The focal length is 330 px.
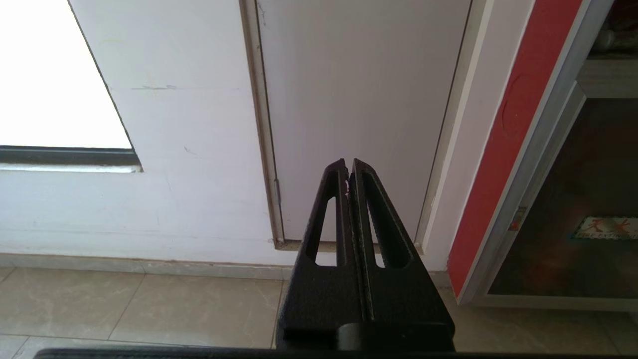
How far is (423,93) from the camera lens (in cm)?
87.9

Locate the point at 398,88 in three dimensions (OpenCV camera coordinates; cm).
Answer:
(21.8, -25.9, 87.5)

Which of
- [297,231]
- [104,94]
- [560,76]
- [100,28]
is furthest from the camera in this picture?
[297,231]

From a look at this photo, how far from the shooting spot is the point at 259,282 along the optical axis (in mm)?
1373

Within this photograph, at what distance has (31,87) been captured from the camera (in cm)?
102.9

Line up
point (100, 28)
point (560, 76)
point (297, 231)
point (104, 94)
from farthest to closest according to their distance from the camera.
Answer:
point (297, 231)
point (104, 94)
point (100, 28)
point (560, 76)

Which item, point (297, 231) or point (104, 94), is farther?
point (297, 231)

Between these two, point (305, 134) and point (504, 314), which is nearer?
point (305, 134)

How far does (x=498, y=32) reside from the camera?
2.425 feet

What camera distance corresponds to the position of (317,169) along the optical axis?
1062mm

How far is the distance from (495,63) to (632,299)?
0.89m

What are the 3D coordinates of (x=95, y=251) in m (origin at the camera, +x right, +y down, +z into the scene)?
(-0.986, 0.300, 1.417)

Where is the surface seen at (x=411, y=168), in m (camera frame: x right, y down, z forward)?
(0.296, -0.048, 1.032)

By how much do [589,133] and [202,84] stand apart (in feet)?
3.05

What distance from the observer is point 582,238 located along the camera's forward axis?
2.823 ft

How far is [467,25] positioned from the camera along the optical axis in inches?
30.31

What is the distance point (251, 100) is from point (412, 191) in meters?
0.59

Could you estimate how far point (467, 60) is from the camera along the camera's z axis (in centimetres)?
81.6

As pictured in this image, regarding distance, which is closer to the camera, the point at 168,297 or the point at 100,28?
the point at 100,28

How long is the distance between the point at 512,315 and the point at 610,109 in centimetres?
83.2

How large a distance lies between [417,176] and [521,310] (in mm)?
661

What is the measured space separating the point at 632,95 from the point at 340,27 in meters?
0.62

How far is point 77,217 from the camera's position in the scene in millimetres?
1292
